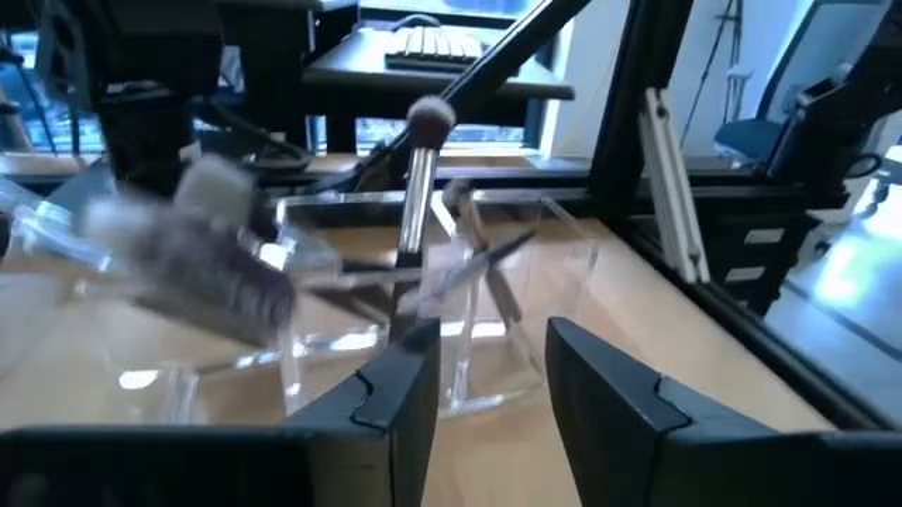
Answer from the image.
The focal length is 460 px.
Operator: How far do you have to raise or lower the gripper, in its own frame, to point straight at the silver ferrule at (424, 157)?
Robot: up by 2.9 centimeters
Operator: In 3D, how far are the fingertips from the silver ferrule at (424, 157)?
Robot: 11.0 centimeters
